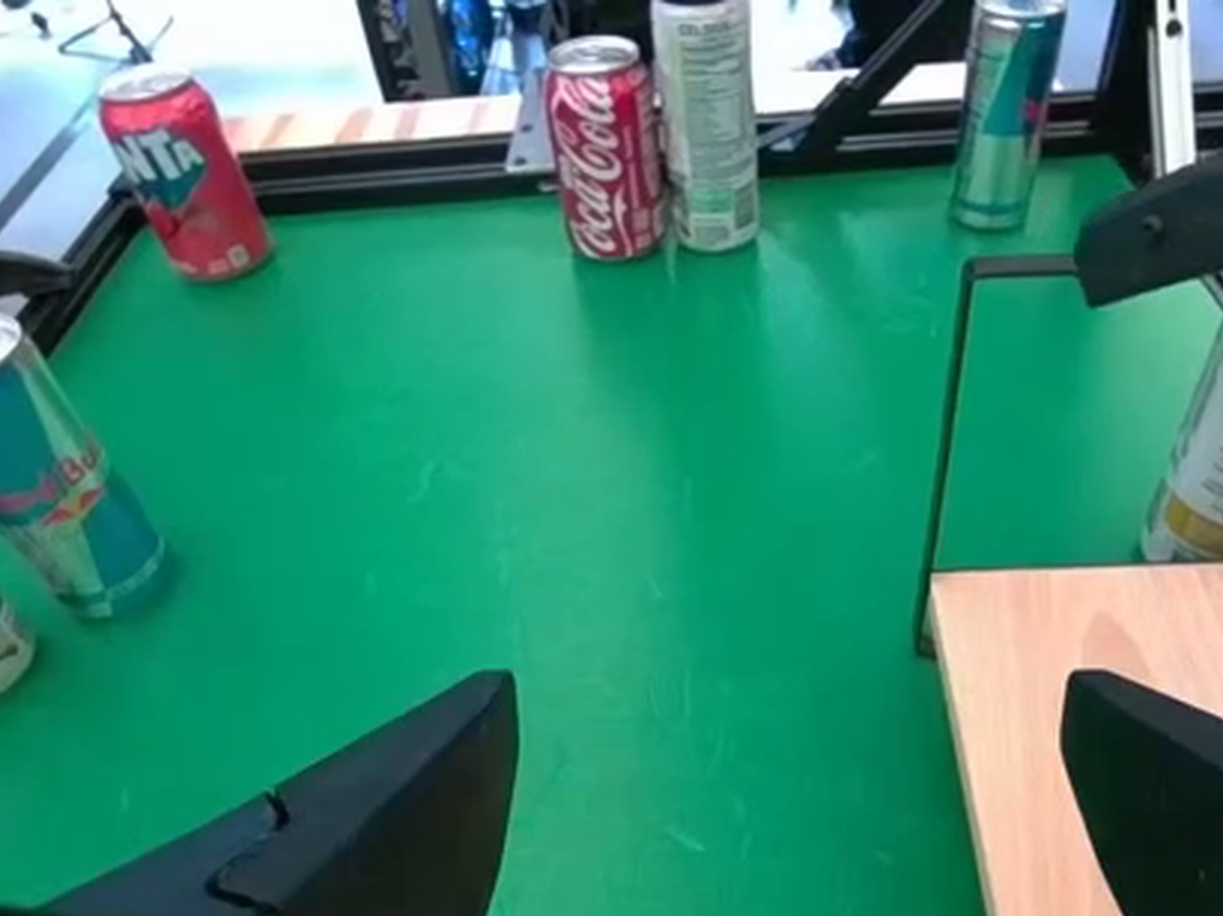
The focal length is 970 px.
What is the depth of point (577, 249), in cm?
63.8
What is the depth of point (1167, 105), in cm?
63.0
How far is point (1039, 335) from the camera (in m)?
0.557
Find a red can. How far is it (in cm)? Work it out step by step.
Location: (159, 105)
Opposite edges: (137, 193), (232, 149)
Apparent span = sqrt((232 - 137)^2 + (193 - 149)^2) = 105 px
Actual span: about 6.5 cm
Distance = focal length * actual span / apparent span = 970 * 6.5 / 105 = 60.0 cm
